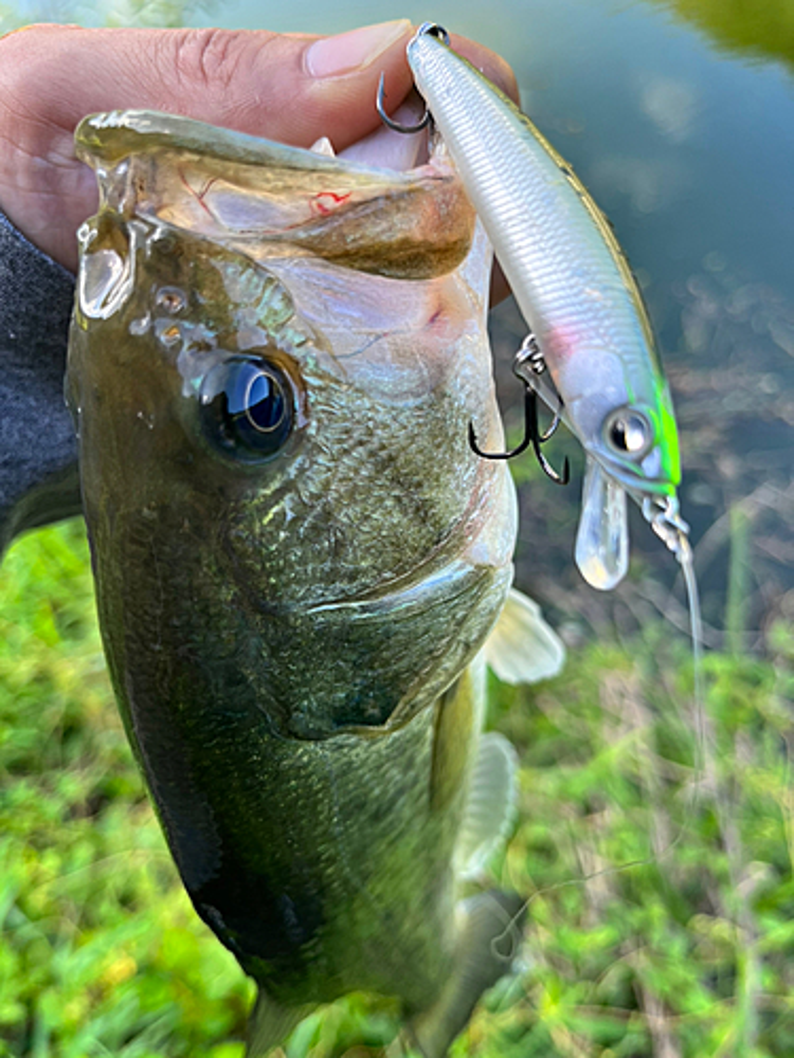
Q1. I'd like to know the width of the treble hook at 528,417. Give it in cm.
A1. Around 1.3 cm, I'd say.

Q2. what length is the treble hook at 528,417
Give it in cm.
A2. Probably 2.2 cm.

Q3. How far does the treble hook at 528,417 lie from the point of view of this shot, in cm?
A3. It's 16.3 cm away.

